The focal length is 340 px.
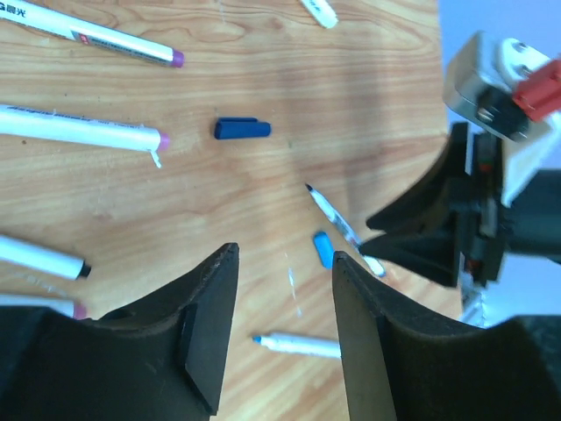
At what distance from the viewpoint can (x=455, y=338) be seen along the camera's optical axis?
0.138 feet

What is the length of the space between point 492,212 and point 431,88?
272mm

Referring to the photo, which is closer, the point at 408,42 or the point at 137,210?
the point at 137,210

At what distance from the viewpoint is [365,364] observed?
0.087 meters

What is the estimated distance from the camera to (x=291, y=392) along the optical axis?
27.9cm

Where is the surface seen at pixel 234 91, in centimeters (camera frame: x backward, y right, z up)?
(-23.3, -3.5, 8.3)

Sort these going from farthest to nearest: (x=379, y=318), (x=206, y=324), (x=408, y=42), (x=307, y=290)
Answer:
(x=408, y=42) → (x=307, y=290) → (x=206, y=324) → (x=379, y=318)

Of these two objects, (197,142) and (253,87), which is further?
(253,87)

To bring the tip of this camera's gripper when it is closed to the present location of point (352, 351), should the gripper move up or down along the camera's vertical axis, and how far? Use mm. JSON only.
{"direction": "down", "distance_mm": 23}

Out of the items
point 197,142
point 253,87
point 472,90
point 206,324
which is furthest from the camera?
point 253,87

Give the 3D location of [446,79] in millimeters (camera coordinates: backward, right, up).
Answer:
(-175, 83, 69)

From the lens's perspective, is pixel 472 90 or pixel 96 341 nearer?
pixel 96 341

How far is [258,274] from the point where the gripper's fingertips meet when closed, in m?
0.108

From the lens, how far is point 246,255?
24.5 centimetres

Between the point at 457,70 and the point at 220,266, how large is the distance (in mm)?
145

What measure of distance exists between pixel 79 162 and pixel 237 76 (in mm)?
115

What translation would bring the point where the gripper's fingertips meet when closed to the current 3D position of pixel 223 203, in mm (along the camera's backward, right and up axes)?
(-82, -42, 25)

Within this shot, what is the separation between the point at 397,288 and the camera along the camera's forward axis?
1.229 feet

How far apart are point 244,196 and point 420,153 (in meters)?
0.245

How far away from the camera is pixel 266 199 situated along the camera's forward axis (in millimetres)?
254

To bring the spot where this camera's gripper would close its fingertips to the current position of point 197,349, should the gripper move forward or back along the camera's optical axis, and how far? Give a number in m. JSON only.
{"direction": "back", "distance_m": 0.060}

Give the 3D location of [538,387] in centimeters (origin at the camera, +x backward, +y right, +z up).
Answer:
(-3.3, 2.4, -1.7)

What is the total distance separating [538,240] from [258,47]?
22.0cm

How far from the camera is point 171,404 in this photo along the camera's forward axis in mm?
74

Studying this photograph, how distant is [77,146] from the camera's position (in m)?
0.175

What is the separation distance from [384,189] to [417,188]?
0.302ft

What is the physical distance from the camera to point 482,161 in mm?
199
